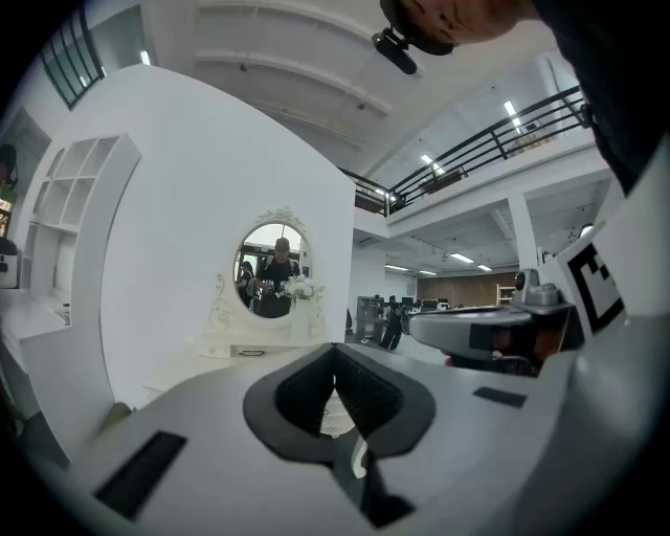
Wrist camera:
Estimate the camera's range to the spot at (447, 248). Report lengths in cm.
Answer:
Approximately 368 cm.
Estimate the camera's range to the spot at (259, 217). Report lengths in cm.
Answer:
Approximately 81 cm.
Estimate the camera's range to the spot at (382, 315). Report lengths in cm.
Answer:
Approximately 391 cm.
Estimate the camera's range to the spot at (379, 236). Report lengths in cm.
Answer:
Approximately 304 cm.
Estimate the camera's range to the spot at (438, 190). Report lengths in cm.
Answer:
Approximately 220 cm.
